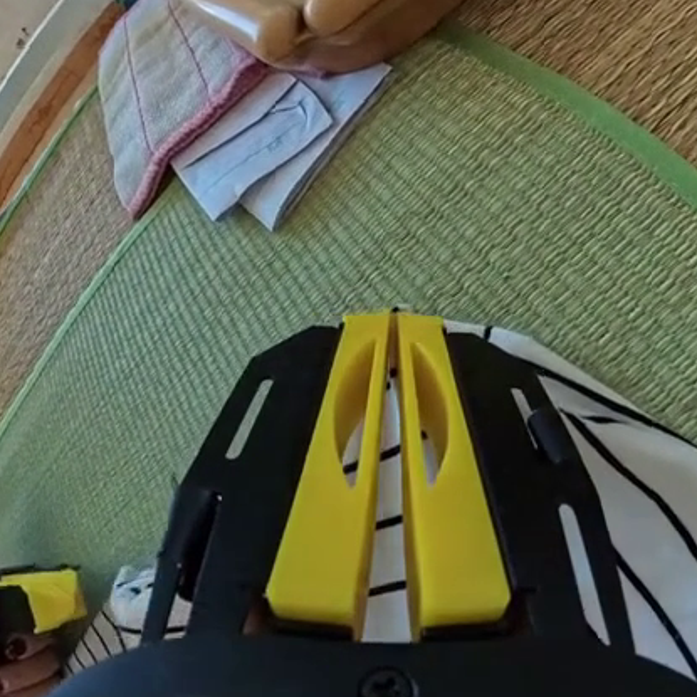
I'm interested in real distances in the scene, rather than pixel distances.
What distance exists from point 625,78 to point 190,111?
0.301 metres

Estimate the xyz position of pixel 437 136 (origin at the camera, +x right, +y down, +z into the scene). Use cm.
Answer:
(4.5, -10.9, 22.6)

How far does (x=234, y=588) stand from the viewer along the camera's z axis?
0.206 ft

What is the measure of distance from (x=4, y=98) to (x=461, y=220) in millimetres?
637

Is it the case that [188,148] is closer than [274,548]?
No

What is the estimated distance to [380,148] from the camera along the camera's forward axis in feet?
0.803

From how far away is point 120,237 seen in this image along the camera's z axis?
37.8 centimetres

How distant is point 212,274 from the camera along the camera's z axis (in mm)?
300

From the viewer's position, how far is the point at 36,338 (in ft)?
1.431

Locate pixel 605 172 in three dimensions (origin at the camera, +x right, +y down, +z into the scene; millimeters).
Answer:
(110, -76, 175)

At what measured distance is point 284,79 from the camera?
0.294 meters

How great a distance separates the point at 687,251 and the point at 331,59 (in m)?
0.211

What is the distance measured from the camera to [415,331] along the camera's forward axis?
0.109 metres

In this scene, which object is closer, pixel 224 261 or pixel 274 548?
pixel 274 548

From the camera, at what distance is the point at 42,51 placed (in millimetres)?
459

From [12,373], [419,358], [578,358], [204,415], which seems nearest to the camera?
[419,358]

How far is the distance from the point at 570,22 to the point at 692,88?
77 mm

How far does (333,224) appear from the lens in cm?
25.3

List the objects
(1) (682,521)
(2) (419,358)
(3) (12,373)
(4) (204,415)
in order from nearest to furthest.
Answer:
(2) (419,358), (1) (682,521), (4) (204,415), (3) (12,373)

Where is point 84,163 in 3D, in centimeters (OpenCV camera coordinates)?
(-29.5, -19.9, 45.7)

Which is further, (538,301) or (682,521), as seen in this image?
(538,301)

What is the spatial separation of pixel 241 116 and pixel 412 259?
0.185 metres

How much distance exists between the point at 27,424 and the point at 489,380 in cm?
48.6
